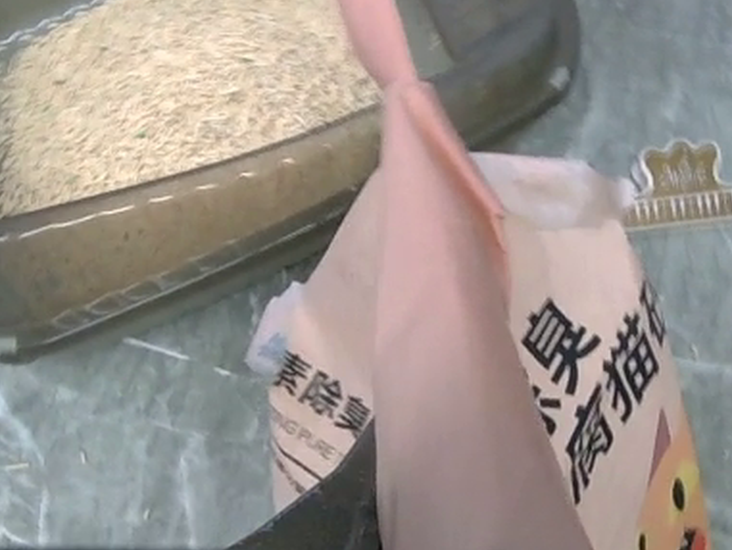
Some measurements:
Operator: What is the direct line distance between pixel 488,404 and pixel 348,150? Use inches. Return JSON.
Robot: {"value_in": 10.4}
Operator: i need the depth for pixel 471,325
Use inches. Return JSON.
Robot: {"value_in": 3.8}
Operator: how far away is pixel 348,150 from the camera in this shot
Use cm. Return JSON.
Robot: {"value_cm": 34.2}
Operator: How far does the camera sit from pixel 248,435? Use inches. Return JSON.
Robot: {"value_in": 14.8}
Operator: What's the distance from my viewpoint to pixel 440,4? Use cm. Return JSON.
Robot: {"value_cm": 38.7}
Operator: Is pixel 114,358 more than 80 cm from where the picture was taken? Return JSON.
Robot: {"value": false}
